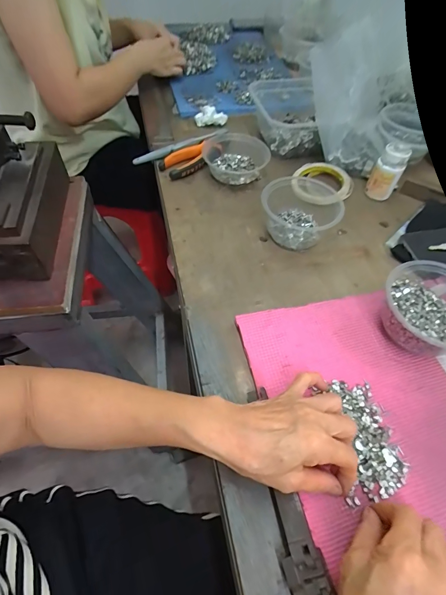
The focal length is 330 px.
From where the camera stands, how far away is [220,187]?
0.572 metres

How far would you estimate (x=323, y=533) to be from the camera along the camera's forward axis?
0.288 metres

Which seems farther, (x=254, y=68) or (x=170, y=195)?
(x=254, y=68)

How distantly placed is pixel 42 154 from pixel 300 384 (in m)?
0.505

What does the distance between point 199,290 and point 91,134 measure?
0.562m

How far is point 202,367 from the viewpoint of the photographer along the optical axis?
0.384 meters

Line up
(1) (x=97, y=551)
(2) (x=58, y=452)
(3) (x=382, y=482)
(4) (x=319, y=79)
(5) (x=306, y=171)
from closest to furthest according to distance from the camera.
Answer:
(3) (x=382, y=482), (1) (x=97, y=551), (4) (x=319, y=79), (5) (x=306, y=171), (2) (x=58, y=452)

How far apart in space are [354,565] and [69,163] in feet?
2.853

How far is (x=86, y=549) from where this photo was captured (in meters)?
0.451

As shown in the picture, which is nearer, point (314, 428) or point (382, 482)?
point (314, 428)

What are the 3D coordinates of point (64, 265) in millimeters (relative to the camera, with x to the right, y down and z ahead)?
(-239, -48, 494)

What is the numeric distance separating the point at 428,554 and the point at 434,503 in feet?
0.301

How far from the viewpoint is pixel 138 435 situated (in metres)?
0.292

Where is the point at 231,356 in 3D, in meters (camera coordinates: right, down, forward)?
(0.010, 0.070, 0.392)

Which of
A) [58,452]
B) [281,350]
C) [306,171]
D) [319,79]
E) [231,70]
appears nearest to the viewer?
[281,350]

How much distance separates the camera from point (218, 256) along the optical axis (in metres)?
0.477

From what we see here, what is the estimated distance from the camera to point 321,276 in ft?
1.546

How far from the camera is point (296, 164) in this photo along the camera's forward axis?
632 millimetres

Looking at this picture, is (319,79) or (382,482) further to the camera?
(319,79)

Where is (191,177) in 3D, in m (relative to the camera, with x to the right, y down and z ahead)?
(-0.055, -0.210, 0.578)

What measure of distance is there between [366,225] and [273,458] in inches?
16.26

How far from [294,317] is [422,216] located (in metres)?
0.298

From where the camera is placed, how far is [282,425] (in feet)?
0.906
